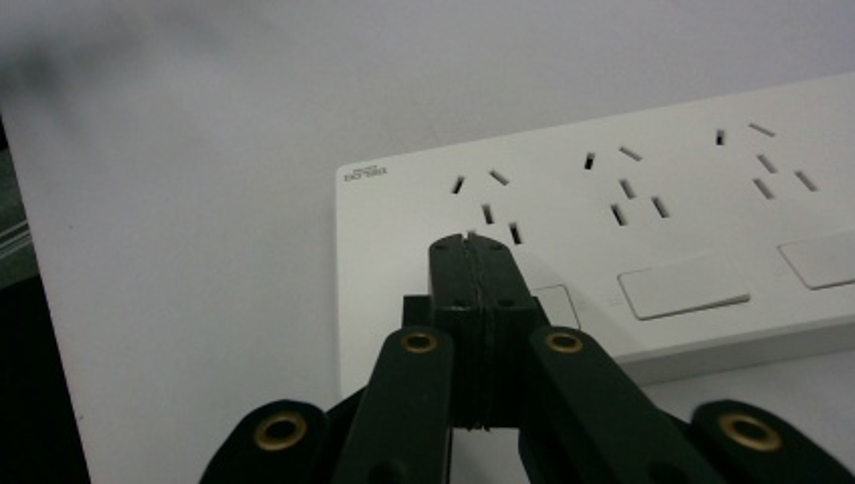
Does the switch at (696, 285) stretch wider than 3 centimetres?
no

